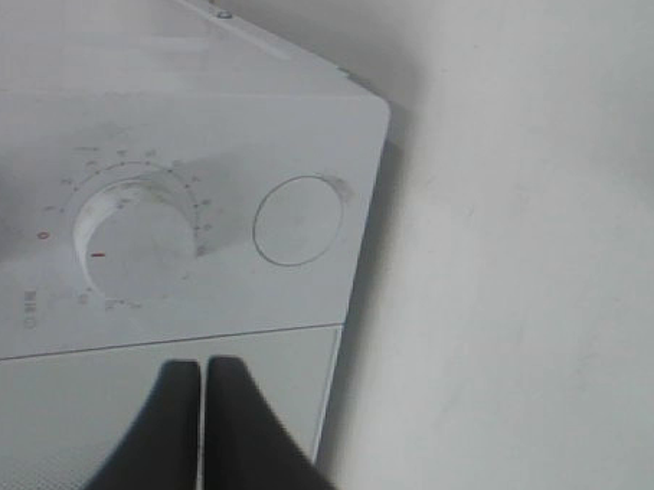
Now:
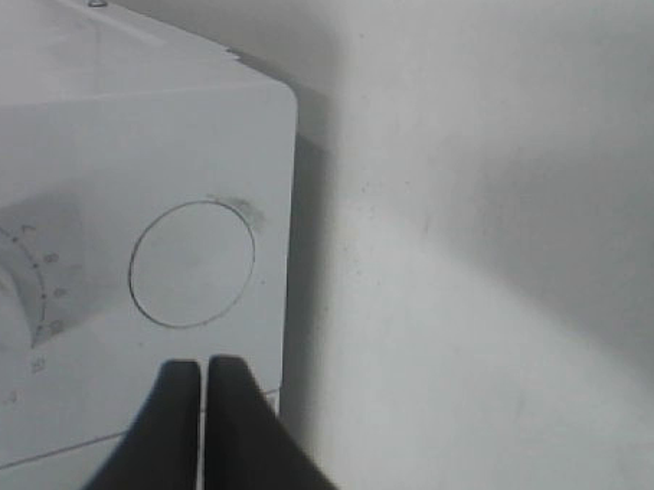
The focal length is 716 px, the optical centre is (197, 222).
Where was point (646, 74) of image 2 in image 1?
[621, 124]
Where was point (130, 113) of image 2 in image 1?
[274, 109]
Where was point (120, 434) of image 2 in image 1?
[228, 336]
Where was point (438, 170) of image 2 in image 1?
[484, 173]
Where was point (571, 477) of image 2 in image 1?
[546, 381]
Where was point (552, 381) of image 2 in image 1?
[542, 317]
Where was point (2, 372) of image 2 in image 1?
[173, 271]
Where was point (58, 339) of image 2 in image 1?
[201, 259]
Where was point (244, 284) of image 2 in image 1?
[331, 241]
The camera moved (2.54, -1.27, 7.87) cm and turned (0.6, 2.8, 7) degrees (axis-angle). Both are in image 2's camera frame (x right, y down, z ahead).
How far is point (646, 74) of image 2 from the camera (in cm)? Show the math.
Match in image 1: (621, 124)
Lens distortion: small
Corrected for the turn = (621, 124) rotated by (-0.6, -2.8, -7) degrees = (560, 87)
Disparity in x = 560 − 646 = -86 px
Pixels from centre = 560 − 197 = 363 px
Depth = (focal length × move right − pixels from centre × move ahead) ÷ disparity = (716 × 2.54 − 363 × 7.87) ÷ (-86) = (1818.64 − 2856.81) ÷ (-86) = -1038.17 ÷ (-86) = 12.1 cm
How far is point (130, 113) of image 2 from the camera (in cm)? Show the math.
Match in image 1: (274, 109)
Lens distortion: small
Corrected for the turn = (274, 109) rotated by (-0.6, -2.8, -7) degrees = (225, 111)
Disparity in x = 225 − 130 = 95 px
Pixels from centre = 225 − 197 = 28 px
Depth = (focal length × move right − pixels from centre × move ahead) ÷ disparity = (716 × 2.54 − 28 × 7.87) ÷ 95 = (1818.64 − 220.36) ÷ 95 = 1598.28 ÷ 95 = 16.8 cm
